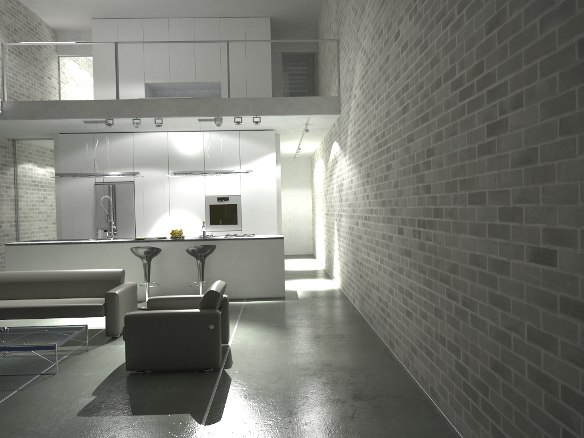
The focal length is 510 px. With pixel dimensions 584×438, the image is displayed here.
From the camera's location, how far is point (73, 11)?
1142 centimetres

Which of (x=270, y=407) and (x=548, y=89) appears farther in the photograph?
(x=270, y=407)

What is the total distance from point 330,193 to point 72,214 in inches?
201

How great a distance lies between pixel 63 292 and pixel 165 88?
24.8ft

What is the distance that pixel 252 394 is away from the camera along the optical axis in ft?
12.8

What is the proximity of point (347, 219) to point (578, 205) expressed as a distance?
606 centimetres

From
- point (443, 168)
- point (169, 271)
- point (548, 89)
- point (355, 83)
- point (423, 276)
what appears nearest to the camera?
point (548, 89)

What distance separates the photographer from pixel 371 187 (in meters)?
5.89

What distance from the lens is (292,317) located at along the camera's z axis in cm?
666

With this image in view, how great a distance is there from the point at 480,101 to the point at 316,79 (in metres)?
10.6

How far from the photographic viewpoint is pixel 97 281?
6.32m

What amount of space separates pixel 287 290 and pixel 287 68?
6.48m

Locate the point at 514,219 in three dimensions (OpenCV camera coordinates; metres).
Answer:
(1.05, 0.00, 2.38)

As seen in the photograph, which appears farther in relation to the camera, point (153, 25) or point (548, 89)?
point (153, 25)

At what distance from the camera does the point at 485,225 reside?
271cm

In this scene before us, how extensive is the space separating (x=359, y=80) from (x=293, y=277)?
198 inches

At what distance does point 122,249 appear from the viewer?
8019mm

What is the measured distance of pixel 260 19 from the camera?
12.0 metres

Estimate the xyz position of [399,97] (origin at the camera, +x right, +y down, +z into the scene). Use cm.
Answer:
(96, -108, 449)

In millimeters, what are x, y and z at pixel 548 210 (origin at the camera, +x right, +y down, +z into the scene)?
(1054, -34, 2075)

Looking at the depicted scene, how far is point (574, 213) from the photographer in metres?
1.90

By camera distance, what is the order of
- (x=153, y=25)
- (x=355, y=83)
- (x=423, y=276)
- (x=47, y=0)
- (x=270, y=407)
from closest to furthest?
(x=270, y=407) → (x=423, y=276) → (x=355, y=83) → (x=47, y=0) → (x=153, y=25)

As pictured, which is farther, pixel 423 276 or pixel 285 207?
pixel 285 207
